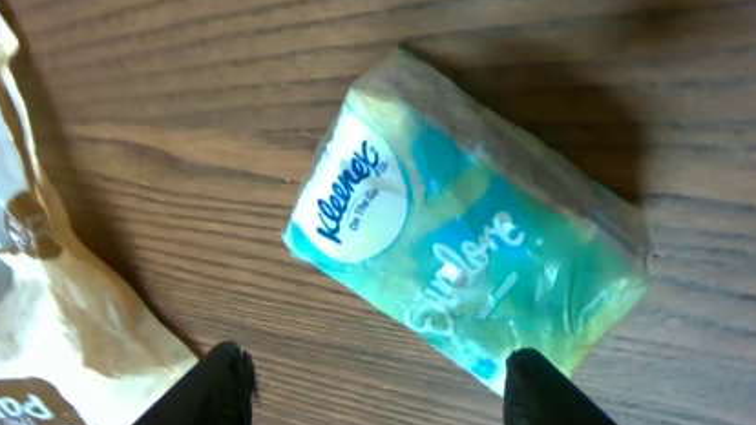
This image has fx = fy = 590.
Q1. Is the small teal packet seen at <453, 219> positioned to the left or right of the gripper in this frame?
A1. Right.

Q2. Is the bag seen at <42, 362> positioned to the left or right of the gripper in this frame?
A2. Left.

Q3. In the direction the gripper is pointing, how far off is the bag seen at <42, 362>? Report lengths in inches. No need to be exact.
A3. It's 3 inches.

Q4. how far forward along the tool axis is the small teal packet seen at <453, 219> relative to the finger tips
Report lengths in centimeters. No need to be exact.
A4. 3 centimeters along the approach axis.

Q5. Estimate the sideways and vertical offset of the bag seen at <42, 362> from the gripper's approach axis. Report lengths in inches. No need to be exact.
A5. Move 5 inches left and 3 inches down.

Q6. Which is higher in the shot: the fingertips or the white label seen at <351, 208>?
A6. In the shot, the white label seen at <351, 208> appears higher than the fingertips.

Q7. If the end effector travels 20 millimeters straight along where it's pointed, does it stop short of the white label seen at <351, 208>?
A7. Yes

